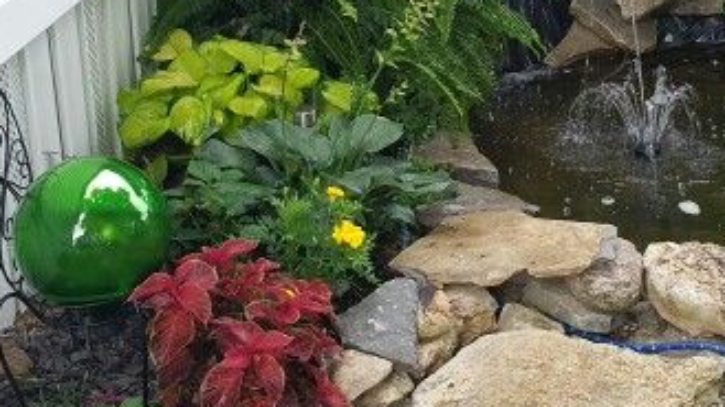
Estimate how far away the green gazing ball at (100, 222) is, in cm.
273.2
